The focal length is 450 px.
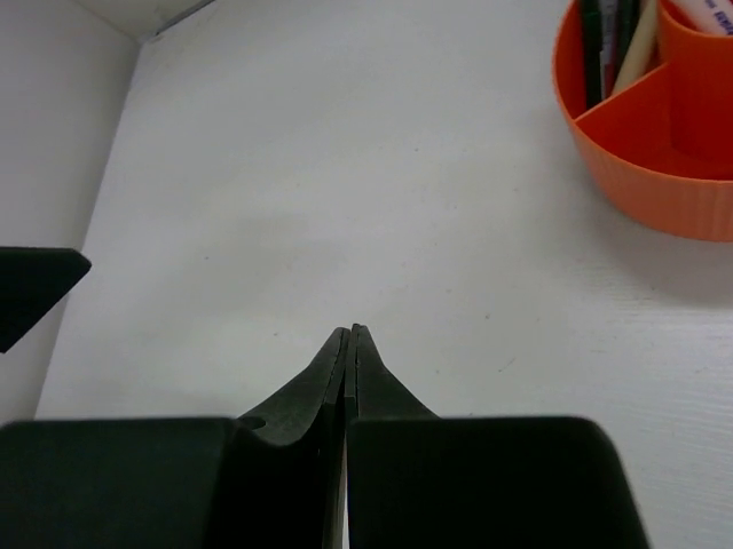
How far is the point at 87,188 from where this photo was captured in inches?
29.41

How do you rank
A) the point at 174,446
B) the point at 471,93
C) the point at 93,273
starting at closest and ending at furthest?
the point at 174,446 → the point at 471,93 → the point at 93,273

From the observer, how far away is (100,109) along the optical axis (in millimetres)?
772

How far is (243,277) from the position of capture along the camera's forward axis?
45.4cm

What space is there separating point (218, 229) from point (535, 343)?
36.1 cm

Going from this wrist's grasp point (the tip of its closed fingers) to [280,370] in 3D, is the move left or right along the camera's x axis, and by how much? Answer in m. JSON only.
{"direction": "left", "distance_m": 0.072}

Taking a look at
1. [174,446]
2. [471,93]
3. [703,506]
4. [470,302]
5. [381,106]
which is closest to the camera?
[174,446]

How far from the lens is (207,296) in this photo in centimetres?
47.9

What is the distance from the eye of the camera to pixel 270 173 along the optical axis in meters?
0.47

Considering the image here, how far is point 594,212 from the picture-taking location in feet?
0.91

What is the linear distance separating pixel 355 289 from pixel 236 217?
7.53 inches

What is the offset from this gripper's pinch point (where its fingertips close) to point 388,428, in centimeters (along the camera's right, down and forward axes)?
(0.7, -0.8, -11.6)

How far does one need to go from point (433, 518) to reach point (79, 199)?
2.842ft

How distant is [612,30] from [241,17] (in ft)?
1.74

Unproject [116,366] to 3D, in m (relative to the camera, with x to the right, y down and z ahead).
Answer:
(-0.309, 0.109, 0.549)

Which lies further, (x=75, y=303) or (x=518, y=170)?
(x=75, y=303)

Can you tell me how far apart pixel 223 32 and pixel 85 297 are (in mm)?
422

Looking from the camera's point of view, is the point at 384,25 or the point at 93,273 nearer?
the point at 384,25

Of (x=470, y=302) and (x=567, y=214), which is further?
(x=470, y=302)

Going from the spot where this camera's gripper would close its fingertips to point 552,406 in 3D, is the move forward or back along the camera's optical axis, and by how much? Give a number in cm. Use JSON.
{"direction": "forward", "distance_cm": 11.4}

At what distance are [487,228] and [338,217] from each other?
13.9 cm

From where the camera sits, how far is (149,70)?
729 mm

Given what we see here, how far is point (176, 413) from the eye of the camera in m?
0.46

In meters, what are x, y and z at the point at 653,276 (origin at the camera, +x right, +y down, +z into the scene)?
(0.160, -0.001, 0.252)

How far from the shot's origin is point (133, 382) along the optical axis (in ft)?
1.70

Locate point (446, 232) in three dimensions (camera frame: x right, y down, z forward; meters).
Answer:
(0.057, -0.033, 0.335)

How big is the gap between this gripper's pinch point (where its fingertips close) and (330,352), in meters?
0.03
